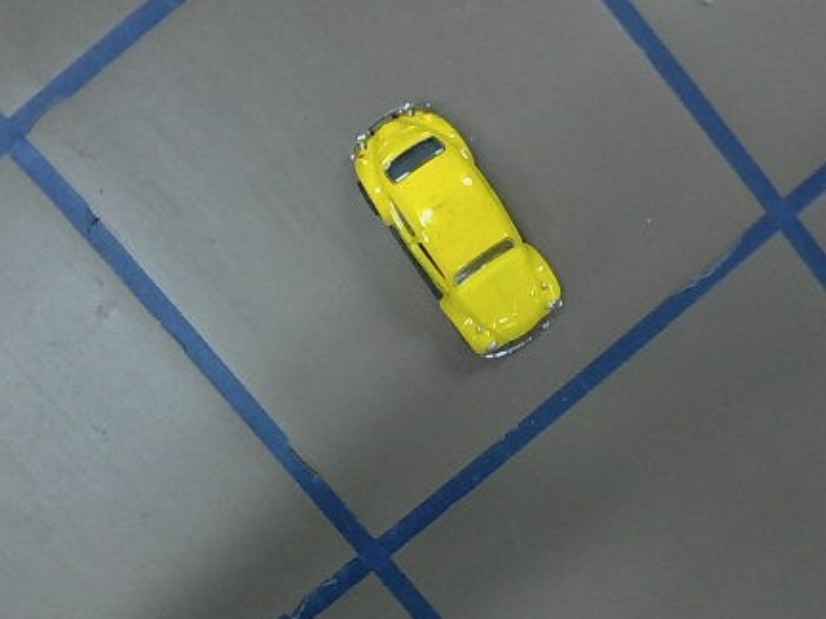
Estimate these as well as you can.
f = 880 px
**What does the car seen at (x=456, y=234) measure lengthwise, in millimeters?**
That's around 108 mm.

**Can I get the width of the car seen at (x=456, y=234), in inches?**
I'd say 1.7 in.

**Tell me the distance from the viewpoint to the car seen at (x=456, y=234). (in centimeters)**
It's about 35.3 cm away.

